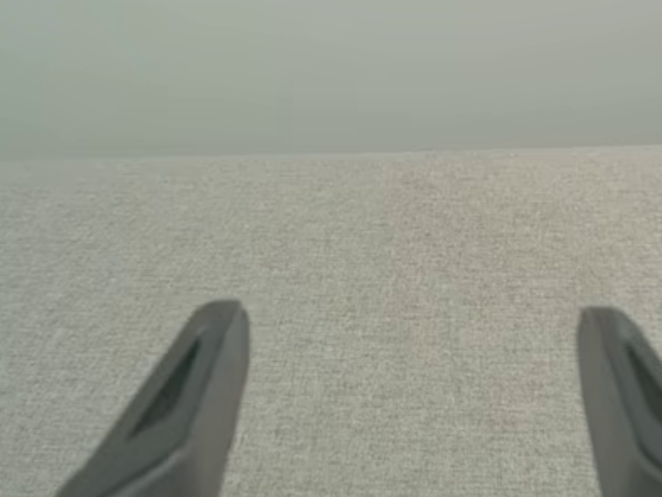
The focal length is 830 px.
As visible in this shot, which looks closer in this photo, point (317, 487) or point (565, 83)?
point (317, 487)

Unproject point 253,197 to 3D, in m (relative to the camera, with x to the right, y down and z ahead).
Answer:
(-0.042, -0.028, 0.466)

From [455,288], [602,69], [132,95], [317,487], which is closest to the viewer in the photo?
[317,487]

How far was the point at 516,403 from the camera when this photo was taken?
0.304 m

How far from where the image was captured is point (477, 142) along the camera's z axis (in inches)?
28.59

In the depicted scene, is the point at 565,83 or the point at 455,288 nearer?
the point at 455,288

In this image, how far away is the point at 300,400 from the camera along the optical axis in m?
0.319

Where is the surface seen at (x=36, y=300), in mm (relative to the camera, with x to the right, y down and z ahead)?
(-136, 25, 394)

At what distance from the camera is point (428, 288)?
1.212 feet

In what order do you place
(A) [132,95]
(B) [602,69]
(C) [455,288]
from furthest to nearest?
(A) [132,95] > (B) [602,69] > (C) [455,288]

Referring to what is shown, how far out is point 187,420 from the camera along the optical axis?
8.9 centimetres

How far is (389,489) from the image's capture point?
28.0 centimetres

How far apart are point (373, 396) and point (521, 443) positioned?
0.059 meters

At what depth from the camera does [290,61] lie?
0.720 metres

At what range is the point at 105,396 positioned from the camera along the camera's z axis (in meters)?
0.334

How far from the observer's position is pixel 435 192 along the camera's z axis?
0.451 meters

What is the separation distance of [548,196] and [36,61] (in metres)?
0.531

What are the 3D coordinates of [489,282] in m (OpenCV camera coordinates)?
(0.072, 0.015, 0.369)

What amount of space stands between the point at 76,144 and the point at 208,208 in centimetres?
41.1

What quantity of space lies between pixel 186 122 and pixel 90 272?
389mm

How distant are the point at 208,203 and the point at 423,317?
16.3 cm

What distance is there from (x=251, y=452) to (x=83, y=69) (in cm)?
56.1
